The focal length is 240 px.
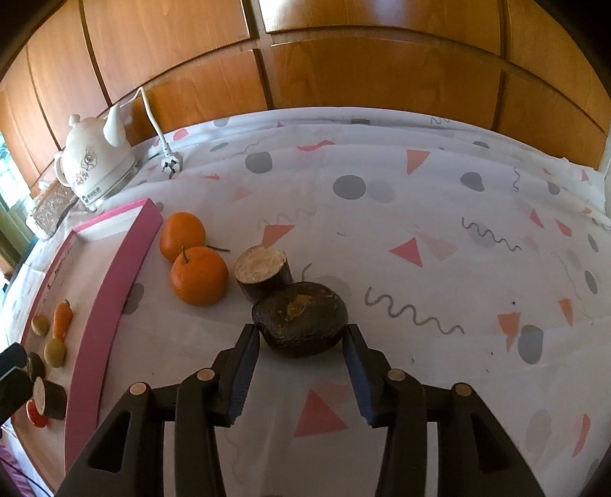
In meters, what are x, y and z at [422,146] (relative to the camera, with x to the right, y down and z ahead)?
(0.154, -0.151, 0.237)

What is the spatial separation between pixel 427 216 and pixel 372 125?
0.679 ft

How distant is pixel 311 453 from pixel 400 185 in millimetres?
220

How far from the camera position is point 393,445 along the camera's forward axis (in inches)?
1.77

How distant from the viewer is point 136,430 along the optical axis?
0.044m

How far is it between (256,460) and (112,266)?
0.168 m

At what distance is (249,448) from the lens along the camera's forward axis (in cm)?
9.3

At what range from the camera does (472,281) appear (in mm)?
135

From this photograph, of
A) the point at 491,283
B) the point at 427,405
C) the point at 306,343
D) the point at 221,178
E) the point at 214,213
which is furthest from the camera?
the point at 221,178

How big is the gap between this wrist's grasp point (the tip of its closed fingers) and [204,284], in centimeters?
6.4

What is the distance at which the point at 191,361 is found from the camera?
0.125m

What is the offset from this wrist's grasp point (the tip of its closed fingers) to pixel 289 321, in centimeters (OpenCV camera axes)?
(-0.6, -1.0, -1.9)

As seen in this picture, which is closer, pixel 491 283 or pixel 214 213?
pixel 491 283

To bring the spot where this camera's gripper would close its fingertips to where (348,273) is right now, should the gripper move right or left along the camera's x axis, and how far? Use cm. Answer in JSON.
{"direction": "right", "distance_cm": 3.1}

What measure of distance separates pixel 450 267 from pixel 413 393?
116mm

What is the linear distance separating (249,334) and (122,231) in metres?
0.228

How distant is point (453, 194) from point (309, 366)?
0.202 m

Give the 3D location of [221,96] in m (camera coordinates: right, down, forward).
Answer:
(-0.135, -0.294, 0.309)

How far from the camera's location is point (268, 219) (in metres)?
0.196

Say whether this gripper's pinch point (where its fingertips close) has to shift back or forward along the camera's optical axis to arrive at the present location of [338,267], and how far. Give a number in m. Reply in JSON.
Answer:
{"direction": "forward", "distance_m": 0.030}

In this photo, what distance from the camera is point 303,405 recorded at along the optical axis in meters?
0.106

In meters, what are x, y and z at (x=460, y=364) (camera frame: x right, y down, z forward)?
(0.093, 0.056, 0.104)

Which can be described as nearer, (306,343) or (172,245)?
(306,343)

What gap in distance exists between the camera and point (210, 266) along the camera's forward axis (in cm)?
13.6

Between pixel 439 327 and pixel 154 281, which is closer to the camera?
pixel 439 327

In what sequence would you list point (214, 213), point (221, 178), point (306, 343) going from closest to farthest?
1. point (306, 343)
2. point (214, 213)
3. point (221, 178)

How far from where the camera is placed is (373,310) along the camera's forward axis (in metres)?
0.136
